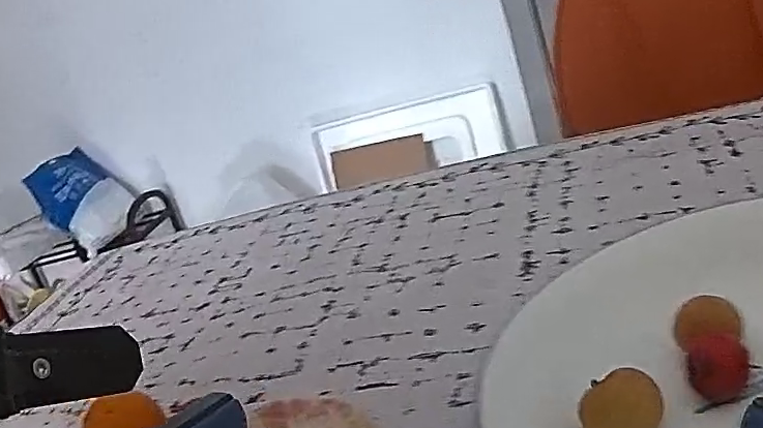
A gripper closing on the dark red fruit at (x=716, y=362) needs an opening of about 2 centimeters.
